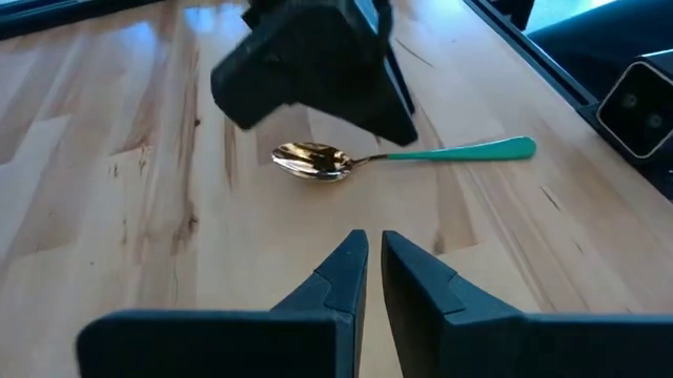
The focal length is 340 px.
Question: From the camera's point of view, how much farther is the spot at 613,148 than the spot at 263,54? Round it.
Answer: 12 cm

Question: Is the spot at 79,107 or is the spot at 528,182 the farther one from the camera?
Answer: the spot at 79,107

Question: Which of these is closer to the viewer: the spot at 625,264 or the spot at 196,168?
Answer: the spot at 625,264

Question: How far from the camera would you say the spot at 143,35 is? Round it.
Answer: 41 cm

